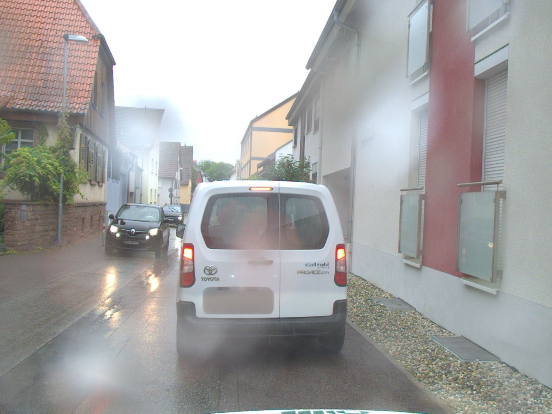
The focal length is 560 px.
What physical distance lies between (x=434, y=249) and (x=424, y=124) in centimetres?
224

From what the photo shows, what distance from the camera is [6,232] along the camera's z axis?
15.8 metres

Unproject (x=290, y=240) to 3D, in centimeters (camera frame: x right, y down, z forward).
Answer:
(15, 32, 555)

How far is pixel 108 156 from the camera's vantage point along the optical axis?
27601mm

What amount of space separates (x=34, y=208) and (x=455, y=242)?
12832mm

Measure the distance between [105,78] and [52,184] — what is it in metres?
9.34

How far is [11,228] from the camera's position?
1539 centimetres

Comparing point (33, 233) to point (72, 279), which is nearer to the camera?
point (72, 279)

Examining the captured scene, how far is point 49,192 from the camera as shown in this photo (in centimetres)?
1771

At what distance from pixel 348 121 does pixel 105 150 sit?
1503 cm

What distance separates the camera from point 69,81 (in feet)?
65.0

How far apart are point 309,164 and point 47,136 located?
914cm

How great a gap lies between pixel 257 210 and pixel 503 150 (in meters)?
3.02

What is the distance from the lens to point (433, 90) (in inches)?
331

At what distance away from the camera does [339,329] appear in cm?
549

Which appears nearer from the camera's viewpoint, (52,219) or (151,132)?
(52,219)

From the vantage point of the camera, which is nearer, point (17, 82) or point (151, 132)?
point (17, 82)

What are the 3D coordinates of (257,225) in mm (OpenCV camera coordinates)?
(-175, 176, 5496)

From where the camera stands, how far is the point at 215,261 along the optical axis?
17.8 ft

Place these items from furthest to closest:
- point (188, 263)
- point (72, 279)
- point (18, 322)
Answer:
1. point (72, 279)
2. point (18, 322)
3. point (188, 263)

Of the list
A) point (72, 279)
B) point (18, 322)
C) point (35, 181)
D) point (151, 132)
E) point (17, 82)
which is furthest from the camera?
point (151, 132)

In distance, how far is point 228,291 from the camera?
542 cm

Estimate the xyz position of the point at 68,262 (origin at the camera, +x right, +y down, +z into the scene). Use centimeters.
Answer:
(-529, 136, 1445)
